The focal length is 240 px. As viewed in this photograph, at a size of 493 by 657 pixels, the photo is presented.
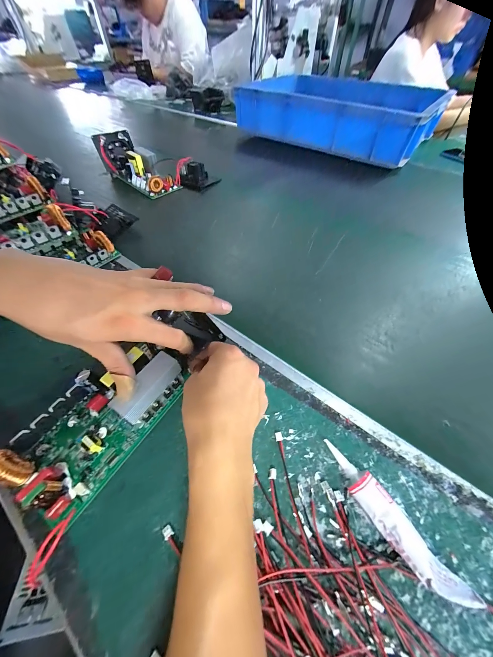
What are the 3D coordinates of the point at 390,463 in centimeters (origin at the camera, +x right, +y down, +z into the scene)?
(14.3, 13.4, 23.8)

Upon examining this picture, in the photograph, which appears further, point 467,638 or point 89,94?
point 89,94

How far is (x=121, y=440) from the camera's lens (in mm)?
251

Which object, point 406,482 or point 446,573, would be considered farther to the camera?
point 406,482

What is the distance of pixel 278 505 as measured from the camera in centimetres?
21.8

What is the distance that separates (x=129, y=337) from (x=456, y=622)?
33.0 cm

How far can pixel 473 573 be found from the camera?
0.192 m

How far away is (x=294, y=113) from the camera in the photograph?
744 millimetres

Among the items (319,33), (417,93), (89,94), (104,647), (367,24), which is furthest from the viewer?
(367,24)

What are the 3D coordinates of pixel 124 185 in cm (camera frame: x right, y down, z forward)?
(-33.0, -38.9, 65.2)

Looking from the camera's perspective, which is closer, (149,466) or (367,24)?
(149,466)

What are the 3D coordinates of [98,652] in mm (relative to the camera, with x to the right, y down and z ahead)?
(-105, 231, 171)

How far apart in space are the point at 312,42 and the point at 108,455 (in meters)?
1.804

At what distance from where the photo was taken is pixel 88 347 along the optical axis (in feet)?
0.666

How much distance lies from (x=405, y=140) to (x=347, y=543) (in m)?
0.831

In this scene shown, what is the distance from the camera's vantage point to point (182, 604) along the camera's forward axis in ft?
0.415

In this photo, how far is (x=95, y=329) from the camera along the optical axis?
191 mm

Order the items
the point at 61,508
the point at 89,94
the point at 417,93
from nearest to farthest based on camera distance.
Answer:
the point at 61,508, the point at 417,93, the point at 89,94

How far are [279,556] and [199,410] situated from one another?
14.1 cm

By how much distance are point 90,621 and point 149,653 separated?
0.170 ft

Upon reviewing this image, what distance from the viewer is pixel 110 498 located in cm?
22.5

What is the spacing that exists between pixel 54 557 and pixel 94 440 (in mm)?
90

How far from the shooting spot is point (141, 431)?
10.07 inches
